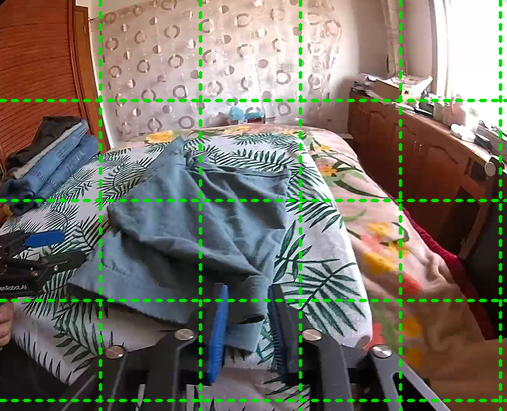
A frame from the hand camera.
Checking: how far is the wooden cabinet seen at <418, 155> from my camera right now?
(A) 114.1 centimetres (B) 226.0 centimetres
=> (A)
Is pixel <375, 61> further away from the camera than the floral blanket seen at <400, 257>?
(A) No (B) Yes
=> (B)
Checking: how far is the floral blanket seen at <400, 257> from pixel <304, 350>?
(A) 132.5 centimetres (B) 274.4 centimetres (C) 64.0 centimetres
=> (C)
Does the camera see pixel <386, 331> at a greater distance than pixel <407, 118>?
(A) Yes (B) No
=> (B)
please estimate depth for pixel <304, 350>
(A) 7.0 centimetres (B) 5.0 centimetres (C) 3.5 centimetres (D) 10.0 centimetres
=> (A)
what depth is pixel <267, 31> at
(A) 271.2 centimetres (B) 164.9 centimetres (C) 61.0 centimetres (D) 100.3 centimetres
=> (B)
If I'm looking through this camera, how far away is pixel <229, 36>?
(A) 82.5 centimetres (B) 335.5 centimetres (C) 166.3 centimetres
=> (C)
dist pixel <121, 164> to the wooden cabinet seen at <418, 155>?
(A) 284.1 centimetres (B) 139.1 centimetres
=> (B)
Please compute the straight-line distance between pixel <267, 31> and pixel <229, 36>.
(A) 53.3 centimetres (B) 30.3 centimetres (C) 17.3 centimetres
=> (B)
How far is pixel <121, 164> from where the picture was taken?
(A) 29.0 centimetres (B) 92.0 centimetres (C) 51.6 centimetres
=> (C)
